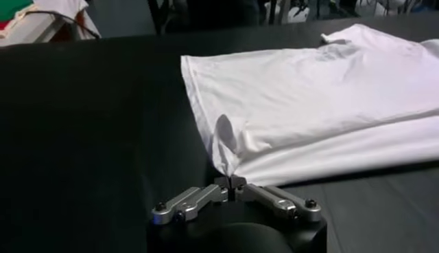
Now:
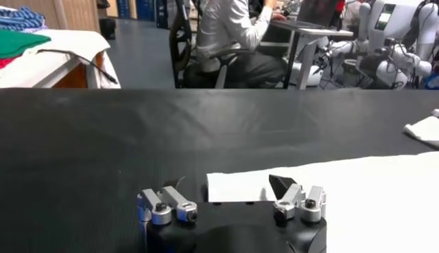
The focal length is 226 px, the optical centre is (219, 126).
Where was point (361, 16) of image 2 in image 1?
out of view
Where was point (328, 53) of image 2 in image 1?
out of view
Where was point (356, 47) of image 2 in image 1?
out of view
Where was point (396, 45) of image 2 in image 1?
out of view
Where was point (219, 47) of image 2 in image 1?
out of view
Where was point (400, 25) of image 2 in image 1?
out of view
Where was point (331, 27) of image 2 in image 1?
out of view
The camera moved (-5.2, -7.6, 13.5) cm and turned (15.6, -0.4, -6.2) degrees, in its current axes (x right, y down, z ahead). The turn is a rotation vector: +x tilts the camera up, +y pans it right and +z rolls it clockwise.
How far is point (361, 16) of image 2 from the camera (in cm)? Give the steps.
Match in image 1: out of view, so can't triangulate
Depth ≈ 175.2 cm
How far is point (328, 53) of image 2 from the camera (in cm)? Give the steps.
Match in image 1: out of view, so can't triangulate
Depth ≈ 182.4 cm
